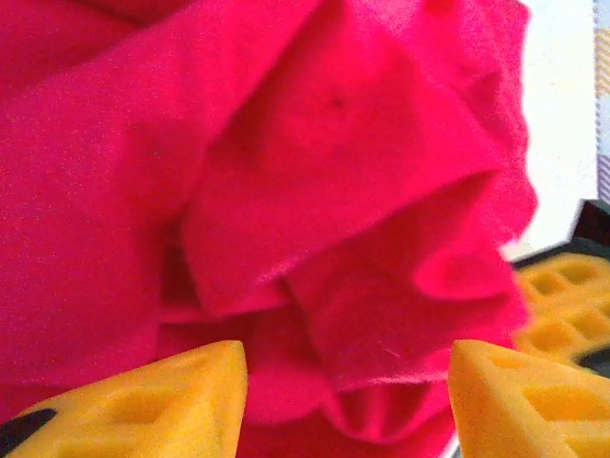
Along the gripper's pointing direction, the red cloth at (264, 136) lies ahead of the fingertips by 2 cm.
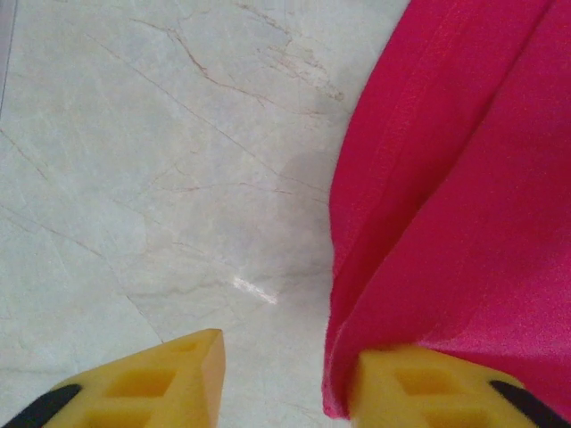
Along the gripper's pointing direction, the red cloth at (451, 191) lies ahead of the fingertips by 5 cm.
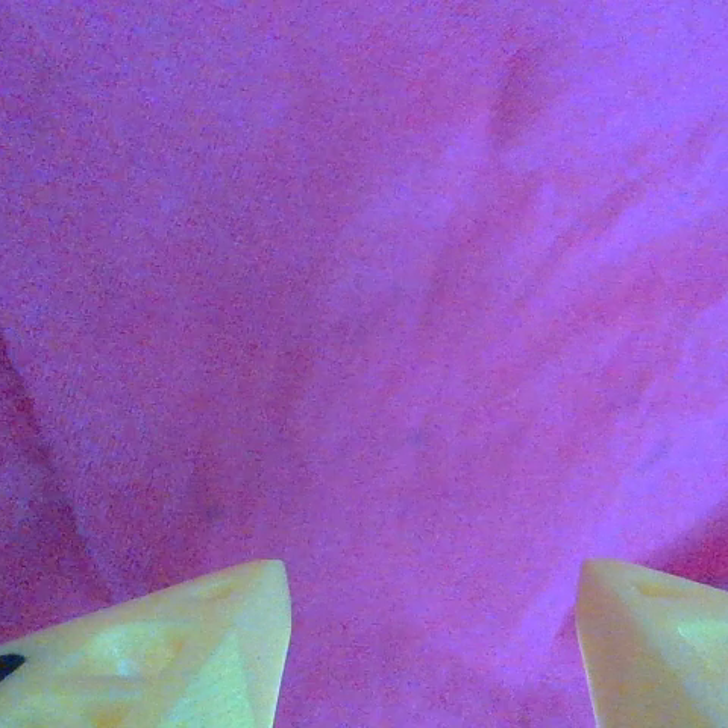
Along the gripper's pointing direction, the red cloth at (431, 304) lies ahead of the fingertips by 5 cm.
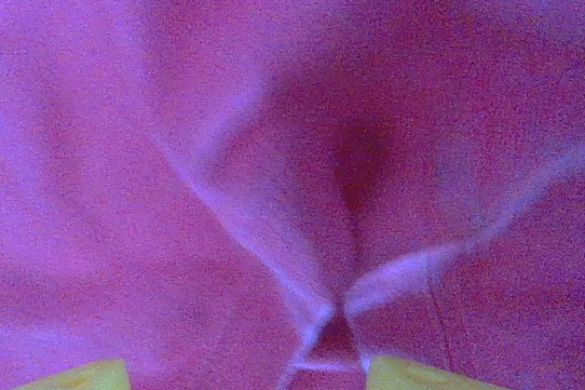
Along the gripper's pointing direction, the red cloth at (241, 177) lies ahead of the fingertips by 4 cm.
